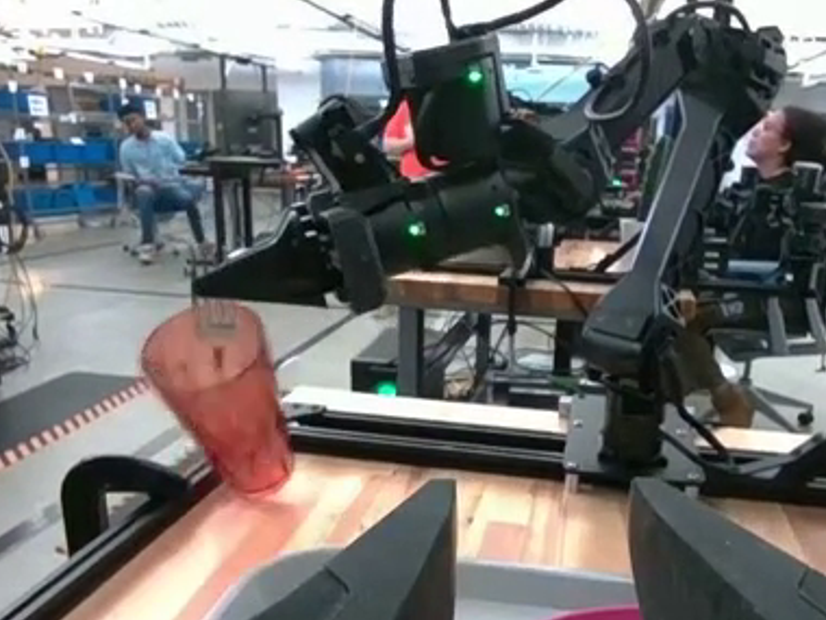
Q: Quick one: fingertip distance to the red-orange cup?
A: 414 millimeters
